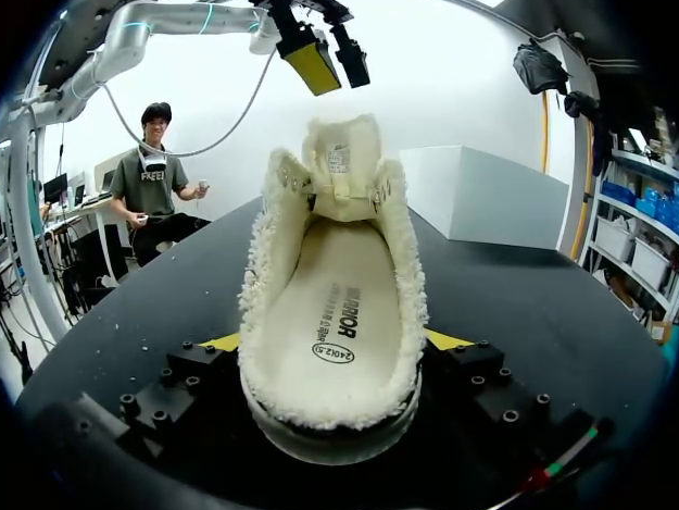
Comparing how far point (435, 303) and point (469, 236) are from the camera, the farther is point (469, 236).
From the lens, point (332, 110) is about 1.279 m away.
The estimated distance from point (469, 236) to point (294, 334) is 0.319 m.
From point (435, 303) to point (297, 82) it is 1.624 m.
Of point (294, 334) and point (430, 186), the one farther from the camera is point (430, 186).
In camera coordinates, point (412, 291) has a depth of 0.084 m.
Measured from the camera, point (297, 82) is 1.200 m away.
